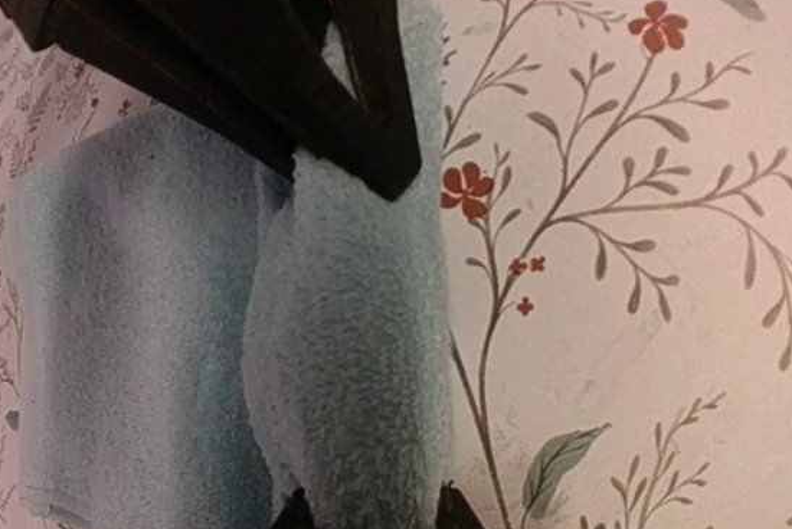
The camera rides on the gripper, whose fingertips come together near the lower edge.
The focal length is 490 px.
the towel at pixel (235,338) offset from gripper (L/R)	left 3.9 centimeters
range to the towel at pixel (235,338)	13.0 centimeters
